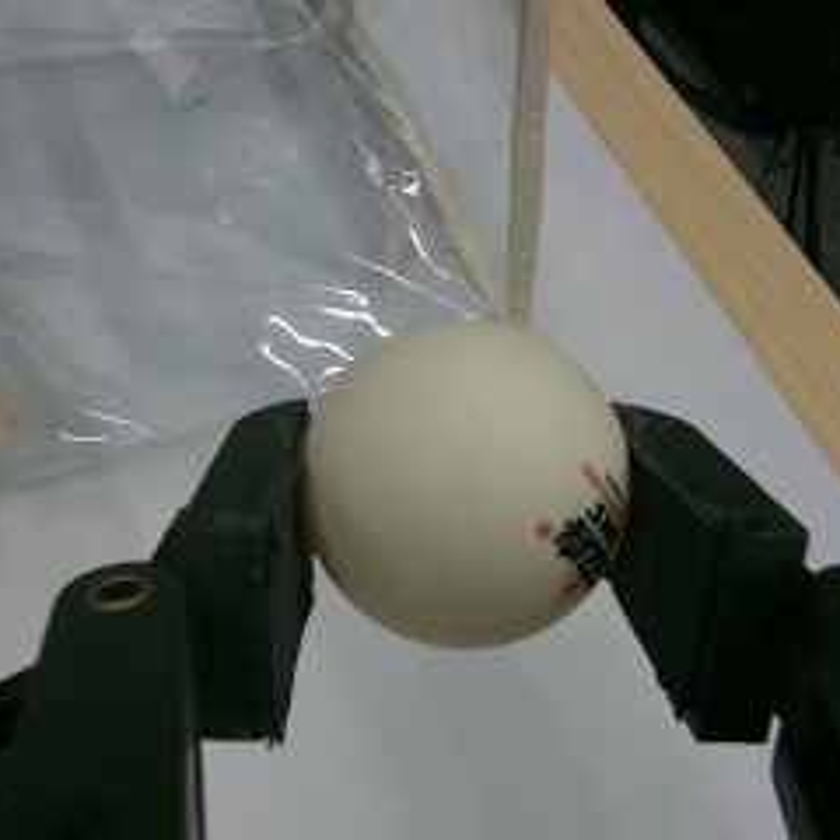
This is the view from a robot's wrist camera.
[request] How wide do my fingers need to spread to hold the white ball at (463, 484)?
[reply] approx. 3.5 cm
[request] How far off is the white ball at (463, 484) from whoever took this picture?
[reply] approx. 7.7 cm
